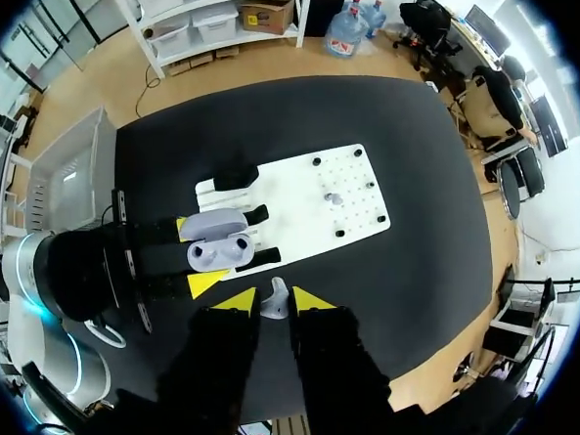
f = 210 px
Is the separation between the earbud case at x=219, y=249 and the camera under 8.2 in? Yes
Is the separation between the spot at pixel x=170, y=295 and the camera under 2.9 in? No
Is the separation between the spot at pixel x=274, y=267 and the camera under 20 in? Yes
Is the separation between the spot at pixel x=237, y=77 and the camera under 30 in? No
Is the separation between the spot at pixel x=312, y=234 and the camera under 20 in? Yes
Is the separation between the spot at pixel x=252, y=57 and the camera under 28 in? No
